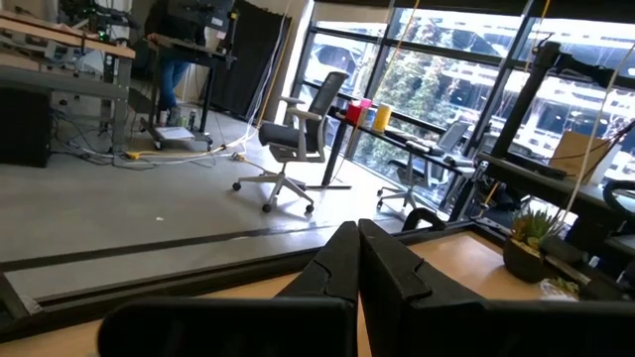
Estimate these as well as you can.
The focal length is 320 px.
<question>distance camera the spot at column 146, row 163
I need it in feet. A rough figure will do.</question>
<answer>8 feet.</answer>
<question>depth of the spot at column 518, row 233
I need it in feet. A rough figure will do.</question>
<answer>2 feet.</answer>
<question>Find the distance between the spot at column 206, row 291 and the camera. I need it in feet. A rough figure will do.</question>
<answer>1 foot.</answer>
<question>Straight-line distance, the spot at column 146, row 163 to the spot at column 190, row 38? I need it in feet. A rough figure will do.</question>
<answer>4 feet.</answer>
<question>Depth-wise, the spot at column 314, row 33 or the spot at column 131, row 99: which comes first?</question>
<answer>The spot at column 131, row 99.</answer>
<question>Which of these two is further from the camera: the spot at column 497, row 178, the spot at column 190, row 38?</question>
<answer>The spot at column 190, row 38.</answer>
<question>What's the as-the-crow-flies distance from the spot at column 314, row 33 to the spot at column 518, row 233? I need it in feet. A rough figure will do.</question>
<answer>15 feet.</answer>
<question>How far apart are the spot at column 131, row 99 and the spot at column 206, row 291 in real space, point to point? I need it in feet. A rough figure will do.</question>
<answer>12 feet.</answer>
